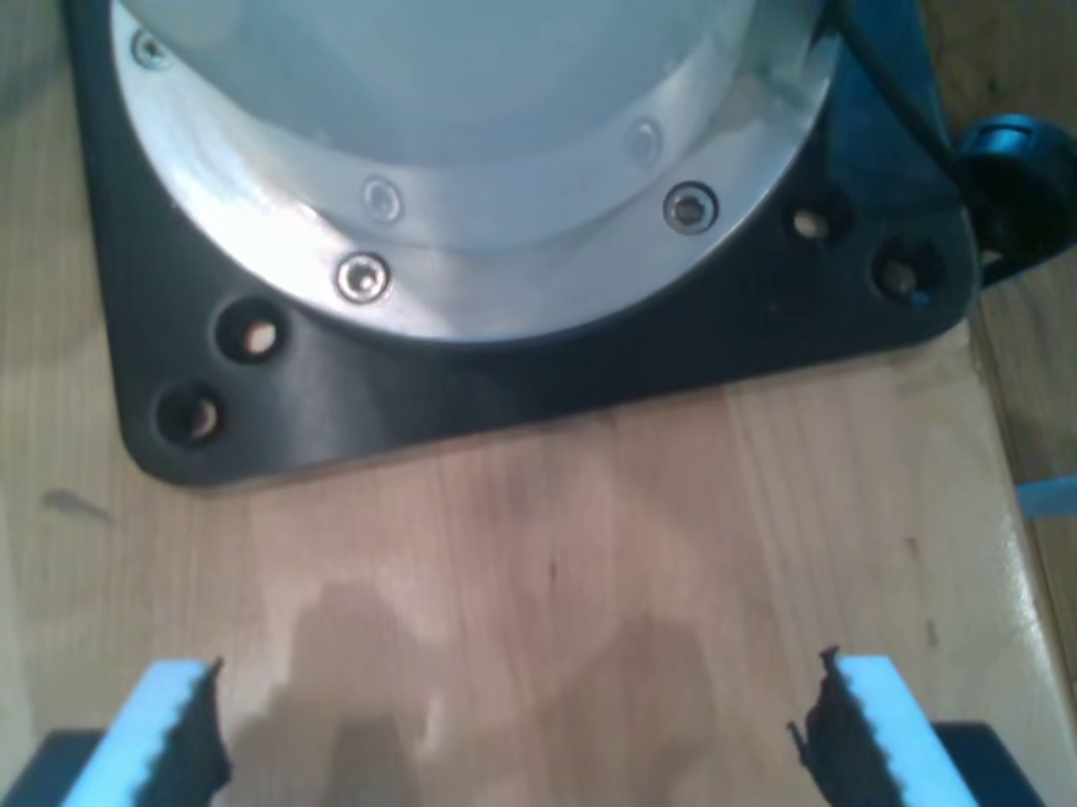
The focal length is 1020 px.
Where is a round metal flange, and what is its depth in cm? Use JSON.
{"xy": [574, 242], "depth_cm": 13.7}
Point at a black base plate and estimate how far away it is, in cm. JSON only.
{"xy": [783, 301], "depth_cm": 17.1}
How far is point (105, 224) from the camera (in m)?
0.179
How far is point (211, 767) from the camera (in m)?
0.124
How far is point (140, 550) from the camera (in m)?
0.177
